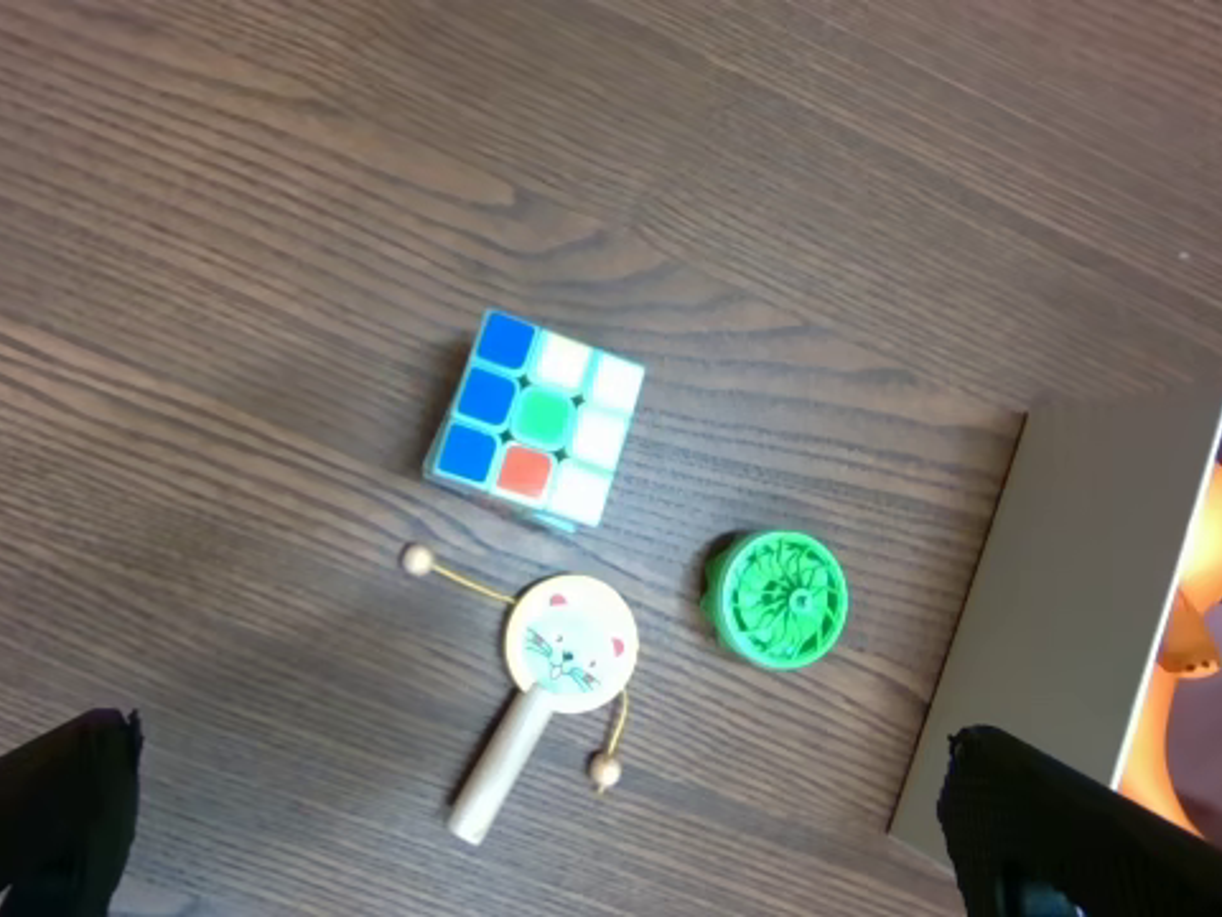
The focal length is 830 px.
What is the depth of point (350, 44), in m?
0.321
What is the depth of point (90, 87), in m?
0.301
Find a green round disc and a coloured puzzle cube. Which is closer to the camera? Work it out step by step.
Green round disc: pixel (777, 587), depth ≈ 31.0 cm
Coloured puzzle cube: pixel (538, 419), depth ≈ 26.3 cm
Compare the depths: 26.3 < 31.0
Answer: coloured puzzle cube
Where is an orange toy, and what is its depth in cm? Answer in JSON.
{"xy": [1218, 556], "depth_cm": 29.9}
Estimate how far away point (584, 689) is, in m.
0.305
